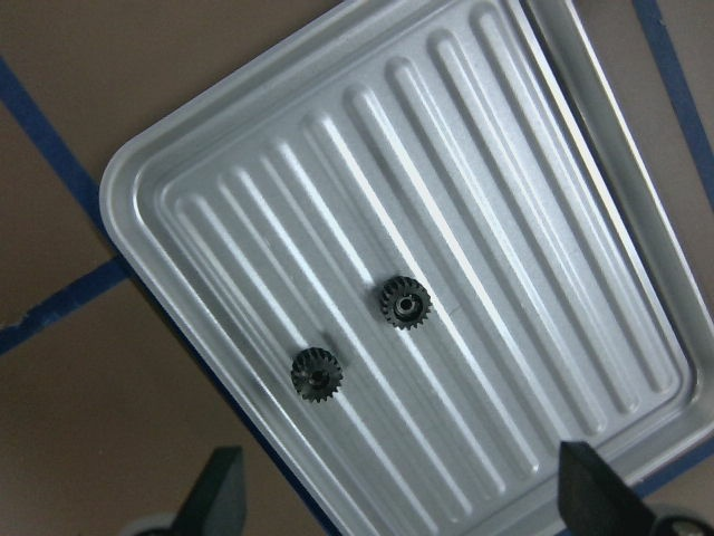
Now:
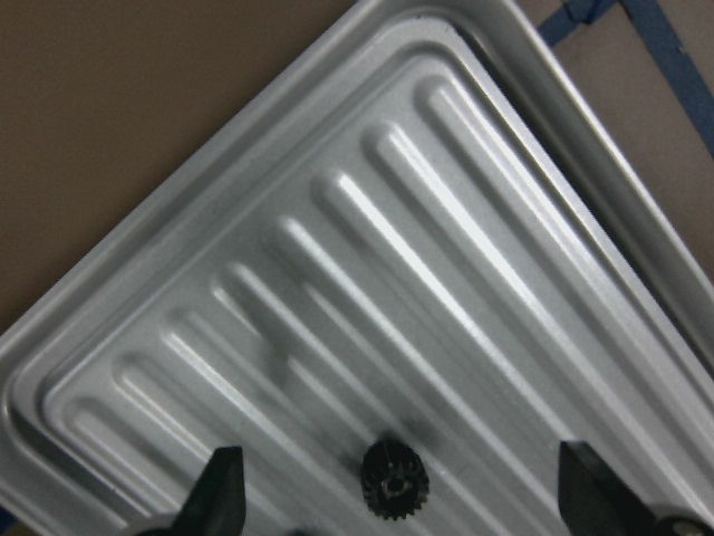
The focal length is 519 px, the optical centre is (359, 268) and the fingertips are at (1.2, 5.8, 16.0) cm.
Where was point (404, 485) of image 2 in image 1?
[412, 305]
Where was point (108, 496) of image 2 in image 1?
[193, 275]
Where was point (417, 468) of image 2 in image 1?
[424, 292]
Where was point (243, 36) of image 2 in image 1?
out of view
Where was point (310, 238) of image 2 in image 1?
[378, 104]
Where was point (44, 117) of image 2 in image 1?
out of view
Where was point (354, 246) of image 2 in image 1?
[408, 117]
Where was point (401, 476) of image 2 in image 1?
[411, 296]
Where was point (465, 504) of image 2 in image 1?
[452, 338]
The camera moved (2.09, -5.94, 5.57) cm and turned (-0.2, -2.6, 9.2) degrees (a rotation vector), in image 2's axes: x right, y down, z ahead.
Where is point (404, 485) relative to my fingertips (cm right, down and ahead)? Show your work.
In image 1: (412, 305)
Lens distortion: small
Corrected for the turn = (412, 305) rotated by (0.2, 2.6, -9.2) degrees = (441, 293)
Parallax in y = 293 − 485 = -192 px
Pixels from centre = 293 − 268 = 25 px
Depth = (focal length × move down − pixels from centre × move ahead) ÷ parallax = (519 × (-5.94) − 25 × 5.57) ÷ (-192) = (-3082.86 − 139.25) ÷ (-192) = -3222.11 ÷ (-192) = 16.8 cm
Right of the camera = (x − centre x) × depth ÷ focal length = (404 − 359) × 16.8 ÷ 519 = 1.5 cm
Down from the camera = (y − centre y) × depth ÷ focal length = (485 − 268) × 16.8 ÷ 519 = 7.0 cm
From the fingertips = (right, down, depth) − fingertips = (1.5, 7.0, 16.8) − (1.2, 5.8, 16.0) = (0.3, 1.2, 0.8) cm
Between the fingers? maybe
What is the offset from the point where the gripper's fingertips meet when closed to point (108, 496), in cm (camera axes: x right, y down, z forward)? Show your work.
In image 1: (193, 275)
Lens distortion: small
Corrected for the turn = (193, 275) rotated by (0.2, 2.6, -9.2) degrees = (222, 297)
Parallax in y = 297 − 496 = -199 px
Pixels from centre = 297 − 268 = 29 px
Depth = (focal length × move down − pixels from centre × move ahead) ÷ parallax = (519 × (-5.94) − 29 × 5.57) ÷ (-199) = (-3082.86 − 161.53) ÷ (-199) = -3244.39 ÷ (-199) = 16.3 cm
Right of the camera = (x − centre x) × depth ÷ focal length = (108 − 359) × 16.3 ÷ 519 = -7.9 cm
Down from the camera = (y − centre y) × depth ÷ focal length = (496 − 268) × 16.3 ÷ 519 = 7.2 cm
From the fingertips = (right, down, depth) − fingertips = (-7.9, 7.2, 16.3) − (1.2, 5.8, 16.0) = (-9.1, 1.4, 0.3) cm
Between the fingers? no
